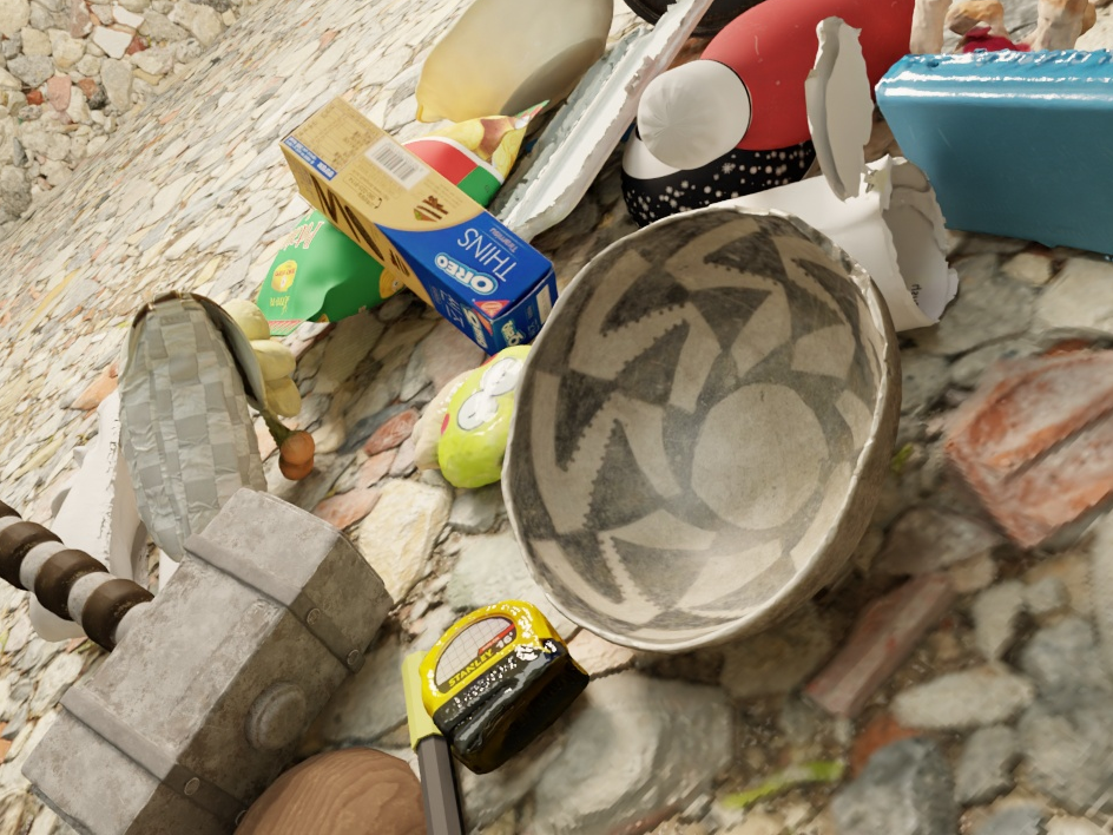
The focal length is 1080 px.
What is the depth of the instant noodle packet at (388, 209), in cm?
82.7
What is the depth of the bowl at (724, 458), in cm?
43.9
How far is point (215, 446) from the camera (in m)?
0.65
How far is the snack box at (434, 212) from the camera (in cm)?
69.3
